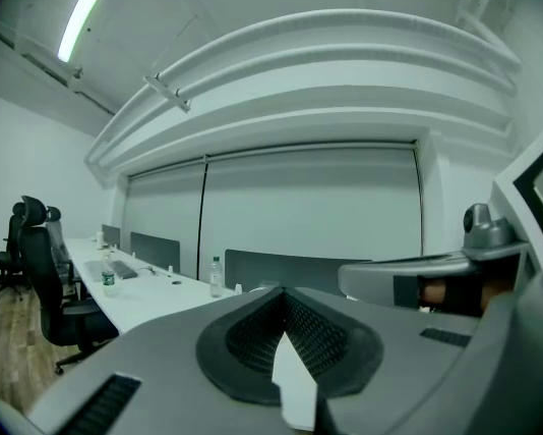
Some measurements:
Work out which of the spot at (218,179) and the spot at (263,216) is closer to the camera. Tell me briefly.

The spot at (263,216), I think.

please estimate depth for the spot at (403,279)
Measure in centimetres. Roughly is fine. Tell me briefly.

Roughly 7 centimeters from the viewpoint.

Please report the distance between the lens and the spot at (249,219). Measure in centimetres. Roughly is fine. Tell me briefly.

Estimated at 117 centimeters.

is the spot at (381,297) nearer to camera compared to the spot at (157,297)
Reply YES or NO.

YES

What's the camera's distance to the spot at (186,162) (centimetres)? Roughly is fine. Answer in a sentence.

Its depth is about 144 centimeters.

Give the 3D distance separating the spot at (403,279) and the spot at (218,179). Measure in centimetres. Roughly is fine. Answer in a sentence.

It's about 141 centimeters.

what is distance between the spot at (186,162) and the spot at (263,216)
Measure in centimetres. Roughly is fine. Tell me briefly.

Somewhere around 105 centimeters.

